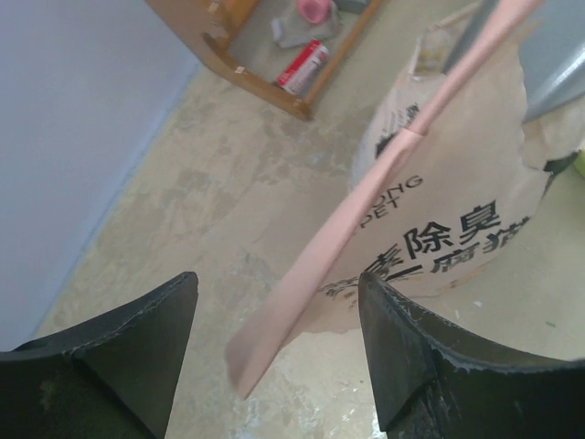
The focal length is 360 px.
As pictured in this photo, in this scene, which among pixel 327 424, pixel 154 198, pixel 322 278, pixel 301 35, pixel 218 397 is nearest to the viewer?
pixel 322 278

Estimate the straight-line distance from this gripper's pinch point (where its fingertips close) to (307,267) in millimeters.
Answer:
27

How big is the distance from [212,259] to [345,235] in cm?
35.4

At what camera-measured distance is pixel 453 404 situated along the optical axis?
0.206 feet

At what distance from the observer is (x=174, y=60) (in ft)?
1.663

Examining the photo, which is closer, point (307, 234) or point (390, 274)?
point (390, 274)

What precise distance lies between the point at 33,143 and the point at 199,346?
0.312 meters

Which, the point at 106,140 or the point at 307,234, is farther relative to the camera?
the point at 106,140

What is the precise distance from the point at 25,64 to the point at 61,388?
44.4 cm

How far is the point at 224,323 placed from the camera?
1.397ft

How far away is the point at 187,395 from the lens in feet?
1.386

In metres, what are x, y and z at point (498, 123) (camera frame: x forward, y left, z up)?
(0.142, -0.081, 0.040)

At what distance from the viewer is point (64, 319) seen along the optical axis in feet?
1.677

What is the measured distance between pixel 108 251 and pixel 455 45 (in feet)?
1.630

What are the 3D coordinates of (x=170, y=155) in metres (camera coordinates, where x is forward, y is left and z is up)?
(0.506, 0.181, 0.095)

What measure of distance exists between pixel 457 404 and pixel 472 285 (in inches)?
12.65

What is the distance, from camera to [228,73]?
458 mm

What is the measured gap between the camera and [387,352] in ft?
0.346

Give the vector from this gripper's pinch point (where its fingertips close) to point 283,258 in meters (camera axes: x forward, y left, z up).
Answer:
(0.269, 0.007, -0.017)

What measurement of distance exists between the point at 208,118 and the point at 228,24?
19.1 cm

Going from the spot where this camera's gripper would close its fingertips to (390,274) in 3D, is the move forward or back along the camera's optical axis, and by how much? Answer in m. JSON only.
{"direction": "forward", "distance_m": 0.044}

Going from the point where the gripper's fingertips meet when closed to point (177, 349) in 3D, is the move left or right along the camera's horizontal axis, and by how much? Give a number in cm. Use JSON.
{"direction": "left", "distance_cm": 3.4}

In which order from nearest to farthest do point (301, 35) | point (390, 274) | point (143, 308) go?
point (143, 308) → point (390, 274) → point (301, 35)

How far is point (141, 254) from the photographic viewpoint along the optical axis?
1.599ft

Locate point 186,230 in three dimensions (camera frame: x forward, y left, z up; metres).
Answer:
(0.471, 0.146, -0.011)

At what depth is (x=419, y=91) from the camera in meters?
0.194

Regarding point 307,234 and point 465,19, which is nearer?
point 465,19
